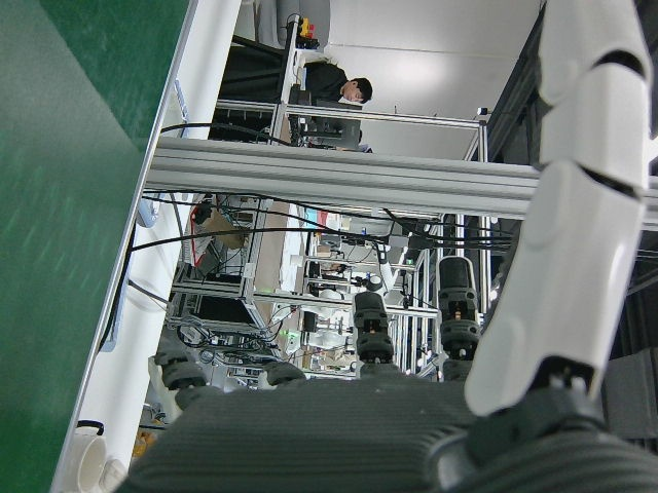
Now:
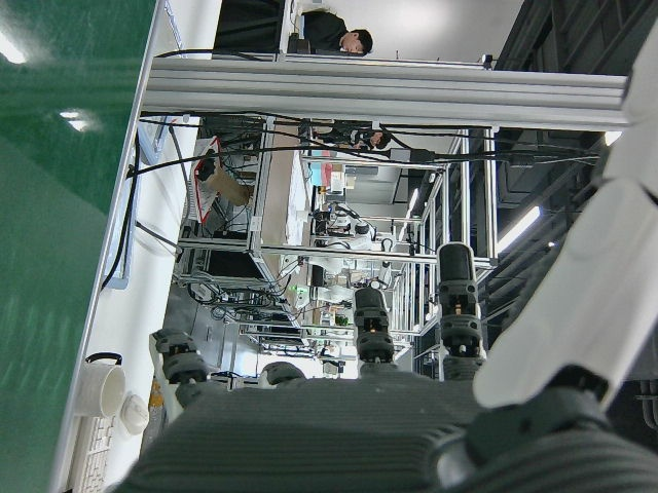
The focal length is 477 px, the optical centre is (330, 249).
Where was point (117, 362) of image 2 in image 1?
[99, 431]
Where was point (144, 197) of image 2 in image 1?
[139, 255]
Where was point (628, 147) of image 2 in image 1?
moved
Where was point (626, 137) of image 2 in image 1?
moved
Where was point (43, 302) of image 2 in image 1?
[26, 425]
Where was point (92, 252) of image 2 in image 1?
[80, 358]
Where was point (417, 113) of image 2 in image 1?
[415, 202]
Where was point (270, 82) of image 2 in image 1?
[271, 166]
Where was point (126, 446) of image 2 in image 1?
out of view
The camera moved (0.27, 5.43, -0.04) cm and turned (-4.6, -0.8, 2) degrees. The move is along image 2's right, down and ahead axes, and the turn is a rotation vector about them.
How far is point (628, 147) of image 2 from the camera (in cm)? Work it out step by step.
Same point in image 1: it moved, so can't triangulate
Depth by eye ~ 8.4 cm
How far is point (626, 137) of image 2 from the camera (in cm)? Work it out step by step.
Same point in image 1: it moved, so can't triangulate
Depth by eye ~ 8.5 cm
